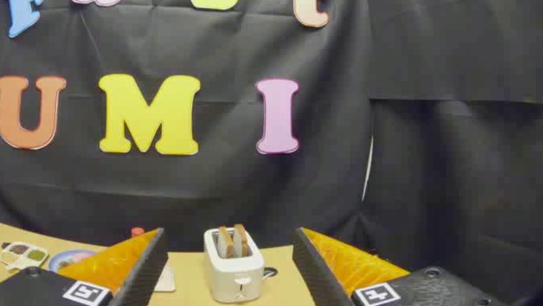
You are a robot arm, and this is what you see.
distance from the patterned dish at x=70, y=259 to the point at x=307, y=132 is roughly 96.1 centimeters
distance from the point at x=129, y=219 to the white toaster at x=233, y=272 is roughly 49.6 centimeters
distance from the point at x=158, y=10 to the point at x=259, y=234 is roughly 103.4 centimeters
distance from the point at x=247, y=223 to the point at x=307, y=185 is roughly 28.0 centimeters
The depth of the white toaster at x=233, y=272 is 50.6 centimeters.
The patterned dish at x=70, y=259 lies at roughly 52.7 centimeters from the camera.
